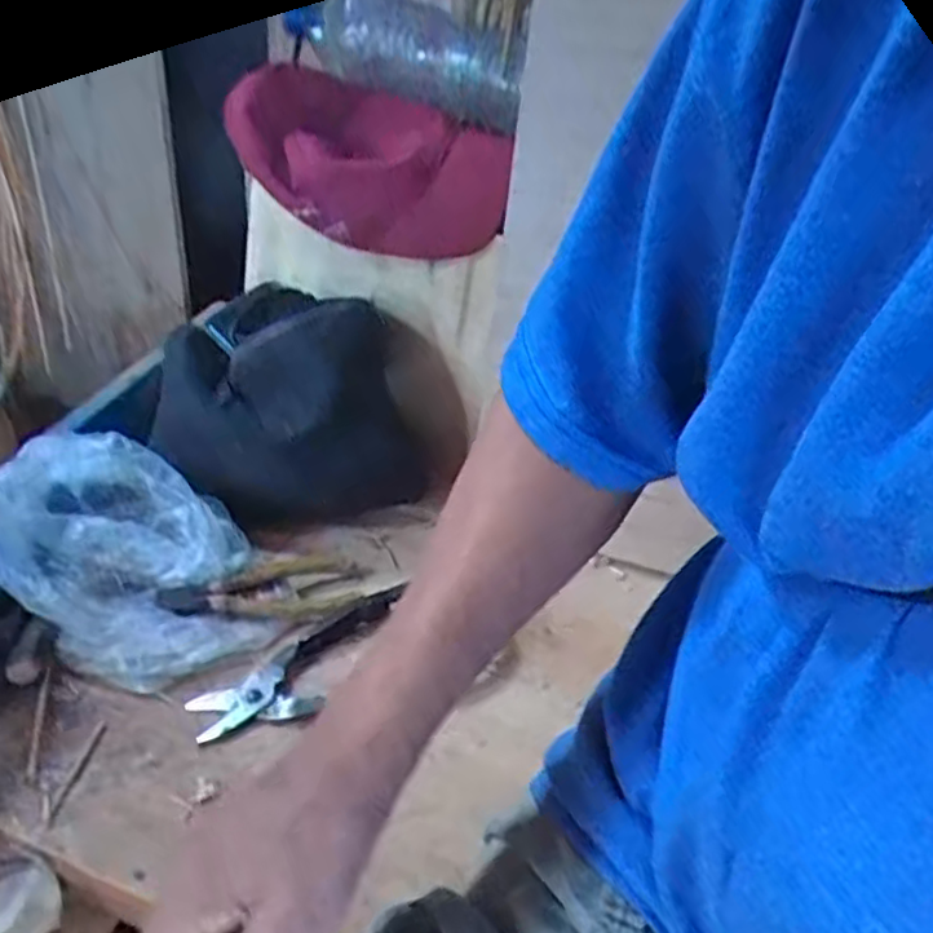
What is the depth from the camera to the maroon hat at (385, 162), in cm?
76.1
